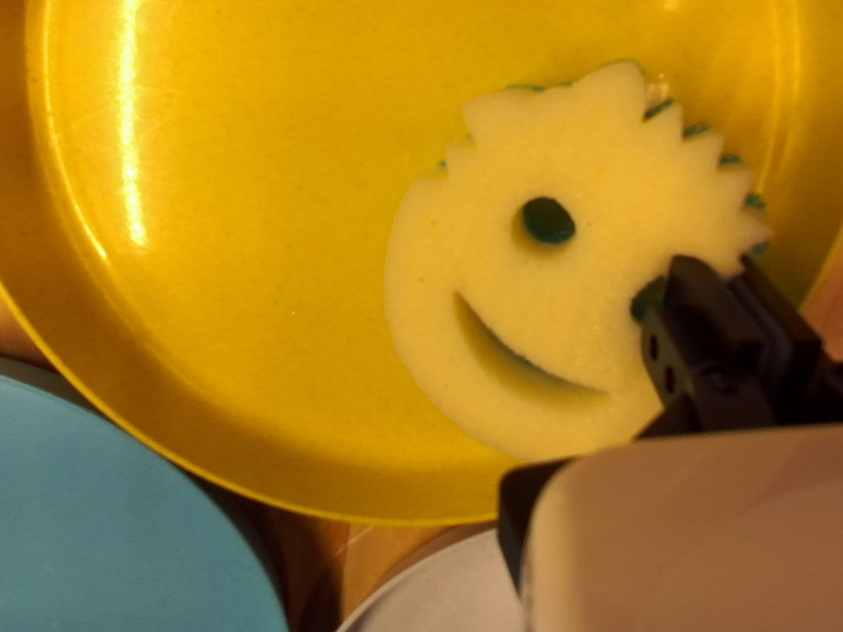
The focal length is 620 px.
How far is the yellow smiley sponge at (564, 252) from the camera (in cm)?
15.9
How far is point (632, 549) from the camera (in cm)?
6.7
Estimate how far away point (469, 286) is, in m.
0.162
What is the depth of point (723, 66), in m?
0.177
